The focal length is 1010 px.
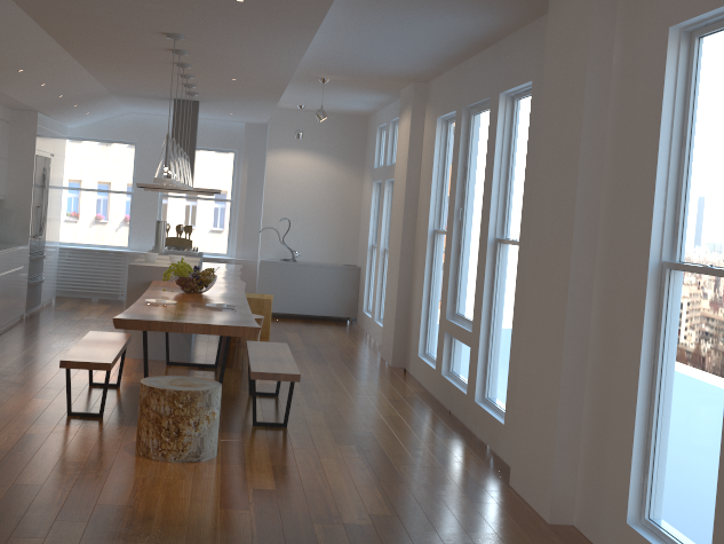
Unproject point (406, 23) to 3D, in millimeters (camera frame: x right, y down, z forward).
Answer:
(293, -1633, 6632)

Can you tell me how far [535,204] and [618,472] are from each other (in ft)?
5.33

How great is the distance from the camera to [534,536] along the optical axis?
15.8 feet

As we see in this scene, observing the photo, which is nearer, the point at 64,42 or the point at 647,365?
the point at 647,365

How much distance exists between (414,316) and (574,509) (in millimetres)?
4439

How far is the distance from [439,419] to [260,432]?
1.50 m

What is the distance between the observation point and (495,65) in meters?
7.10

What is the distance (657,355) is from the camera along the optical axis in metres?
4.38

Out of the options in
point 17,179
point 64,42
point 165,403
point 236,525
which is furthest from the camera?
point 17,179

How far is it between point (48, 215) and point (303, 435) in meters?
6.74

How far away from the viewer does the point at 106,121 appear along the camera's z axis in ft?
44.3

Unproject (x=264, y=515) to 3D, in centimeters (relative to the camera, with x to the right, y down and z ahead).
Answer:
(-46, 114, 477)

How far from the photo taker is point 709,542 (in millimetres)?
3872

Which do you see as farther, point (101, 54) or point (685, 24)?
point (101, 54)

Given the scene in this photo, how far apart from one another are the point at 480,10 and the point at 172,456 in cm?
315

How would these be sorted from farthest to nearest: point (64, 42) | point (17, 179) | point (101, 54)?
point (17, 179), point (101, 54), point (64, 42)

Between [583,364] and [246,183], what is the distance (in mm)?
9260

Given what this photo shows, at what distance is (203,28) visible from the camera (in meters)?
6.31

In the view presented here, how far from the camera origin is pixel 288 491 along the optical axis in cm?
521

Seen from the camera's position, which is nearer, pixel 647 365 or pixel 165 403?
pixel 647 365

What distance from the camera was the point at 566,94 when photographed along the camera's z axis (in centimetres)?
518

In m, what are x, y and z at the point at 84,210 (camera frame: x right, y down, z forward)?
(-3.77, -0.84, 13.64)

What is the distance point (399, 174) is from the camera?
998 cm
